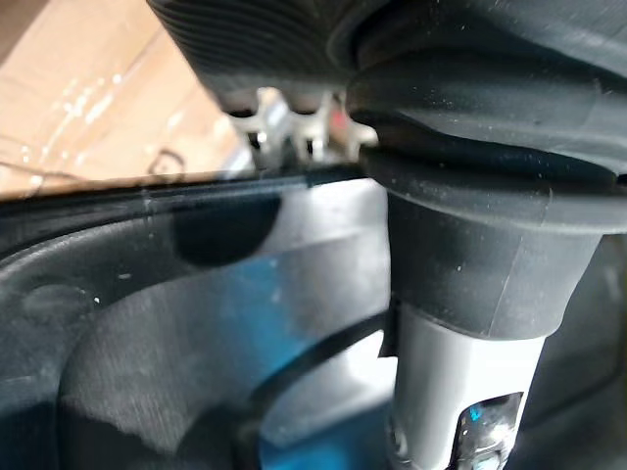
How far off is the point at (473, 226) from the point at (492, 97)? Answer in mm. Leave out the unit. 25
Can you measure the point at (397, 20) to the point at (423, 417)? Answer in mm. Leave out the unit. 111
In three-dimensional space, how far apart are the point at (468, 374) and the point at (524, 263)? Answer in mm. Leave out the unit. 43
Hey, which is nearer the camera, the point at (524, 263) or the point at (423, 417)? point at (524, 263)
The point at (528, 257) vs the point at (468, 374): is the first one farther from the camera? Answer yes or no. No
